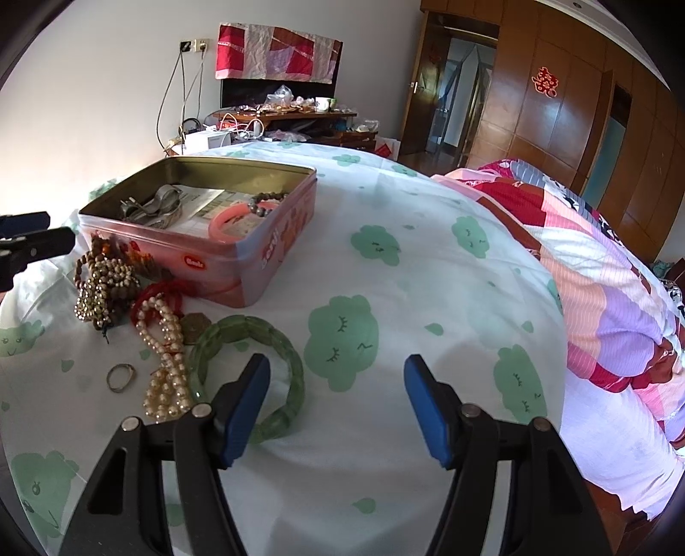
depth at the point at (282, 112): 44 inches
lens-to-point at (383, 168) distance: 15 inches
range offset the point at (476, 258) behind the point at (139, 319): 4 inches
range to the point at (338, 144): 62 inches
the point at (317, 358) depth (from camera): 5 inches
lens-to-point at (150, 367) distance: 5 inches
